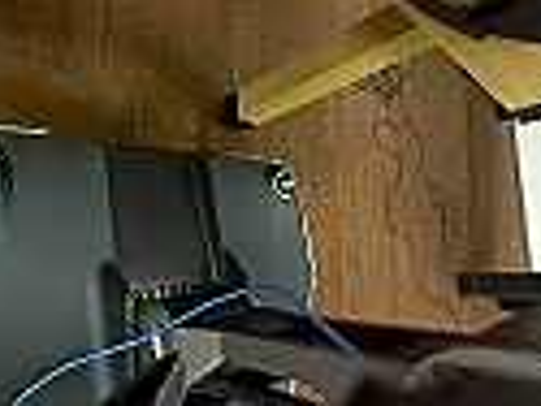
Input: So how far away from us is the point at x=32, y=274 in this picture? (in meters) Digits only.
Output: 0.466
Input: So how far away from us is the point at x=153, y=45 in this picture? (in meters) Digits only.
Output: 0.971
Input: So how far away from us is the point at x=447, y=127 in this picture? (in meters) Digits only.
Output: 2.259
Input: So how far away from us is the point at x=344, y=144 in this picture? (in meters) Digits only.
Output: 1.520
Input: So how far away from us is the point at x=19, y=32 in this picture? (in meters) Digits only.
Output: 0.754
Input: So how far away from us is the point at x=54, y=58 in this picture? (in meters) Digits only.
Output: 0.796
